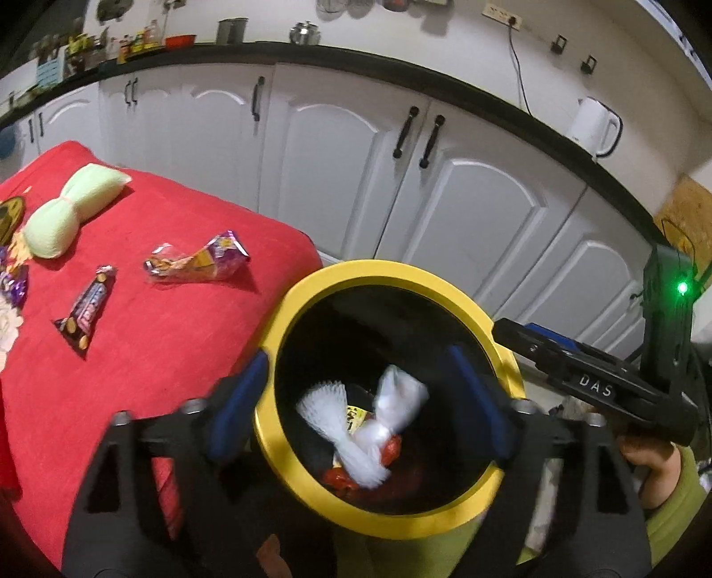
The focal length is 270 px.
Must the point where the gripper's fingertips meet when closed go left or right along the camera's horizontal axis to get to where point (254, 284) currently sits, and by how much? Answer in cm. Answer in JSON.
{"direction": "left", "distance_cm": 7.4}

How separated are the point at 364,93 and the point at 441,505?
684mm

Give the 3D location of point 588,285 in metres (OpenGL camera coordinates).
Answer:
(0.628, -0.007, -0.544)

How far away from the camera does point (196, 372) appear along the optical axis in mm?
134

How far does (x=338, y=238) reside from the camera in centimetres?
77.1

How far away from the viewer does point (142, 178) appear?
0.755 ft

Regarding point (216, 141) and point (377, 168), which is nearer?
point (377, 168)

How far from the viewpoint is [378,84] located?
469mm

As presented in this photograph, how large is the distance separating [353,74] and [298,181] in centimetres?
32.2

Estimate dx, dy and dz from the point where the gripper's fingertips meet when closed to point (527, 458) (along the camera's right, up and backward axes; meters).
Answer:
(0.048, -0.014, 0.078)

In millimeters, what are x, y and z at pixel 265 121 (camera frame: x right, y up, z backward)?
(-239, 427, -604)

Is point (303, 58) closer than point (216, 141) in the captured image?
Yes

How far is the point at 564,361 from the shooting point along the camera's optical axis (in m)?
0.111

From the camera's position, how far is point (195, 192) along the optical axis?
0.243 meters

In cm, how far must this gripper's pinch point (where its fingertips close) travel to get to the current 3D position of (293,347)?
12.9

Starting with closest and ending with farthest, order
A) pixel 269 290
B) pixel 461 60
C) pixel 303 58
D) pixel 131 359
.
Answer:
pixel 131 359 < pixel 269 290 < pixel 461 60 < pixel 303 58

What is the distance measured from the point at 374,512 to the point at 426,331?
8.95 inches

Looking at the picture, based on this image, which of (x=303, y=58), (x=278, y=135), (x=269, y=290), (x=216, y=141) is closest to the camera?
(x=269, y=290)

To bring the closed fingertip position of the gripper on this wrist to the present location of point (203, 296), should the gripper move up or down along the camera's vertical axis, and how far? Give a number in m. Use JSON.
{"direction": "up", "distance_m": 0.026}

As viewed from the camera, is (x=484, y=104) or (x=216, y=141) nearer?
(x=484, y=104)

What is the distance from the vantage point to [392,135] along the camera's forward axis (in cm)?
53.6

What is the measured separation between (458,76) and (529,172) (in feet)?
0.825

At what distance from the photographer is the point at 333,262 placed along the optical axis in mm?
835

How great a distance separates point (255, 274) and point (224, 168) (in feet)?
2.438

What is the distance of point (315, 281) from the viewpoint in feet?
0.831

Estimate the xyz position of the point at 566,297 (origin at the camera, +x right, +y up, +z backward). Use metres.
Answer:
(0.584, -0.040, -0.594)

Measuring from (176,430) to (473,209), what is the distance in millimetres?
642
